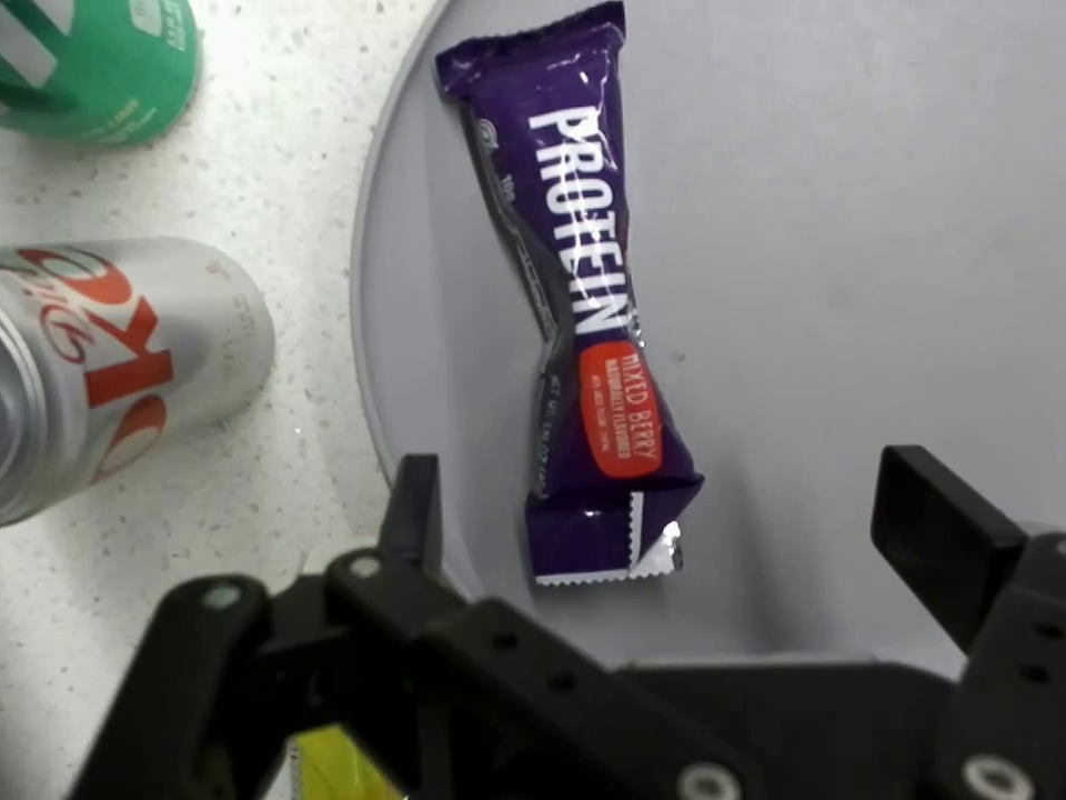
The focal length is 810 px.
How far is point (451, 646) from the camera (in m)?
0.089
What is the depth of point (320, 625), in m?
0.109
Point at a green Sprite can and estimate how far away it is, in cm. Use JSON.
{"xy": [111, 67], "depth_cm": 19.5}
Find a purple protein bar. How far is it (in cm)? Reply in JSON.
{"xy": [582, 243], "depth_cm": 19.9}
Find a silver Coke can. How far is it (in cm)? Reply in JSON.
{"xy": [154, 332], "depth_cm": 18.3}
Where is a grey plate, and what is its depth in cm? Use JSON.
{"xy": [899, 278], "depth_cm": 21.8}
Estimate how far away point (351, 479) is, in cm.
25.6
